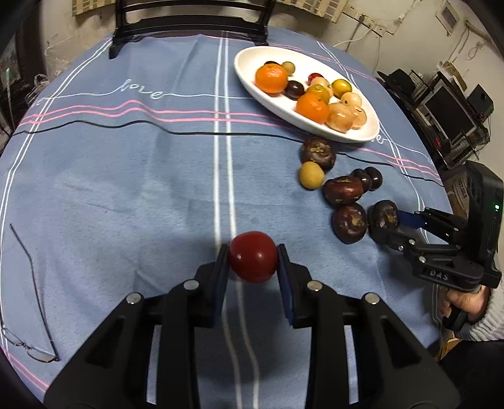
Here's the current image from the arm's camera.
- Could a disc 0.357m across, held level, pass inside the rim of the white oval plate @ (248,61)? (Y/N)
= N
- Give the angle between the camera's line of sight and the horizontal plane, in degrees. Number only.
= 61
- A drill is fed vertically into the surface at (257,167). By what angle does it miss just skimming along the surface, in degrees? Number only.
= 90
